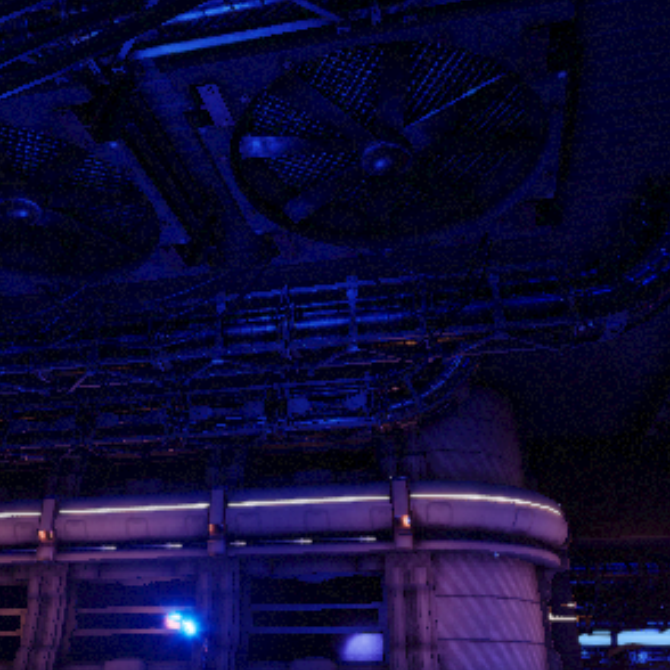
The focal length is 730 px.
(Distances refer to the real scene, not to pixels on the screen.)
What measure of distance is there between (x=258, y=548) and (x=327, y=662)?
3.17 metres

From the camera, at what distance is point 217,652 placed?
1857 cm

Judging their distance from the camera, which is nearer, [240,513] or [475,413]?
[240,513]

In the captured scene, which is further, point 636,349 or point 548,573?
point 548,573

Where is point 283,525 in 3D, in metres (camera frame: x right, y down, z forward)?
(-1.34, 4.86, 18.94)

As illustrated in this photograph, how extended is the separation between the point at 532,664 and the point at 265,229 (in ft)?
43.8

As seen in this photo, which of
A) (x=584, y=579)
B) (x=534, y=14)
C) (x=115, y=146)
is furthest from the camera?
(x=584, y=579)

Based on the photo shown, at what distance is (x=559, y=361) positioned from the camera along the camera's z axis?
2036 centimetres

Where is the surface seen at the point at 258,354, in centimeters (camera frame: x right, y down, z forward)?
(-143, 33, 1346)

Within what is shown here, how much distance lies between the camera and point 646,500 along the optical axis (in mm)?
25725

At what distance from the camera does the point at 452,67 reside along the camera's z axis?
383 inches

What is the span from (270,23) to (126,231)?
8.06 meters

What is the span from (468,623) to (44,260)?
12958 mm

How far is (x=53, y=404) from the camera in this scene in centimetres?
1879

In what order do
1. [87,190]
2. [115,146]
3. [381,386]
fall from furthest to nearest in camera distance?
[381,386] → [87,190] → [115,146]

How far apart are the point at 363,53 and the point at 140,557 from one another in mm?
15003

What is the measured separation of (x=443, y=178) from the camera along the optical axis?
11379 mm

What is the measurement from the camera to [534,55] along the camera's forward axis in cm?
877

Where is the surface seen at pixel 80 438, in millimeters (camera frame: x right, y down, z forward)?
(-6378, 2565, 18168)

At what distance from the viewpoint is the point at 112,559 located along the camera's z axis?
1979 centimetres

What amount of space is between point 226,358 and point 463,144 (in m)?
5.64

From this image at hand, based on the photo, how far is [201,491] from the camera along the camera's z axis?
1987 centimetres

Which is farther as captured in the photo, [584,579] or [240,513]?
[584,579]
